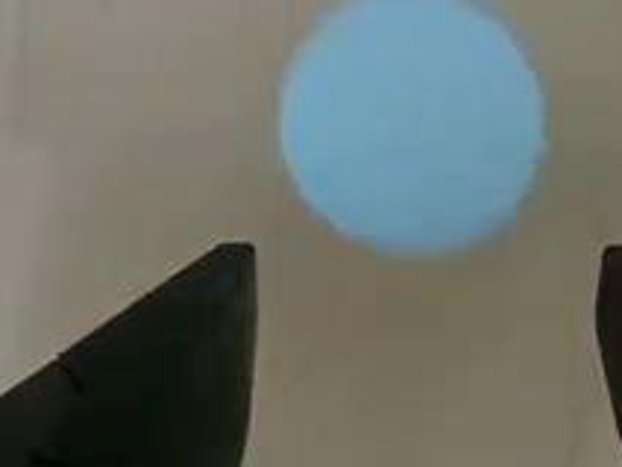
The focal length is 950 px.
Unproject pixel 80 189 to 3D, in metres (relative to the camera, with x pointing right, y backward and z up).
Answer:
(-0.038, -0.158, 0.008)

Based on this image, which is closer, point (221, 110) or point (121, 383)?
point (121, 383)

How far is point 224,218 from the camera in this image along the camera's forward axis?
15.7 centimetres

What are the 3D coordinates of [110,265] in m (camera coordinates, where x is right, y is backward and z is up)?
(-0.033, -0.159, -0.005)

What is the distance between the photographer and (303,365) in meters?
0.159

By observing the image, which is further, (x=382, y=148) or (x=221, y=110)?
(x=221, y=110)

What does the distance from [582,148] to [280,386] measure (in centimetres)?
6.3

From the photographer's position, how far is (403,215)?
0.093m

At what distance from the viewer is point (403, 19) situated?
0.091 metres

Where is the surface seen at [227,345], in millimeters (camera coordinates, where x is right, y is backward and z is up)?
(-9, -103, -12)

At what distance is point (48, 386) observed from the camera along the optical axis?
7.5cm

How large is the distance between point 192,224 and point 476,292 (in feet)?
0.157

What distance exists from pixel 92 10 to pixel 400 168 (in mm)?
83

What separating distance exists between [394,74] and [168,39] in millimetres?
73

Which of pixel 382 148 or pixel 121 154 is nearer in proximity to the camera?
pixel 382 148

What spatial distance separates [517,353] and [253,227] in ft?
0.157

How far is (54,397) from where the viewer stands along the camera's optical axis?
7.3 centimetres

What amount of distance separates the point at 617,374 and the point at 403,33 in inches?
1.74

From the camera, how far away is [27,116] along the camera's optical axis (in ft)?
0.517

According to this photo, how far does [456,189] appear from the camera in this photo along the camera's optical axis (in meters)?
0.092

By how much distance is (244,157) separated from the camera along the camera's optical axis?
0.156 meters
